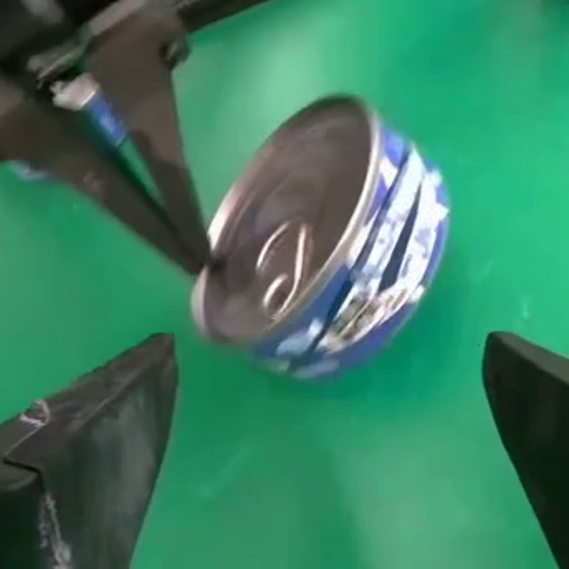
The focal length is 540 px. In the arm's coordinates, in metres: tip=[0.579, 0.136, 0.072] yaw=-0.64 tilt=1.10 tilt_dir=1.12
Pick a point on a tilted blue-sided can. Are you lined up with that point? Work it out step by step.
Tilted blue-sided can: pixel (328, 240)
Going straight down, the gripper lands at: (400, 473)
Gap right in the image ≈ -0.003 m
Gap up in the image ≈ 0.045 m
Image right, in the arm's axes = (cos(yaw), sin(yaw)) = (cos(-0.64), sin(-0.64)) = (0.802, -0.597)
Image up, in the arm's axes = (-sin(yaw), cos(yaw)) = (0.597, 0.802)
Move = gap right · image right + gap up · image up = -0.003 · (0.802, -0.597) + 0.045 · (0.597, 0.802) = (0.024, 0.038) m
Goal = tip + move = (0.579, 0.136) + (0.024, 0.038) = (0.603, 0.174) m
Length of the move = √(0.024² + 0.038²) = 0.045 m
Lined up (within 0.02 m)? 0.045 ≥ 0.02, so no
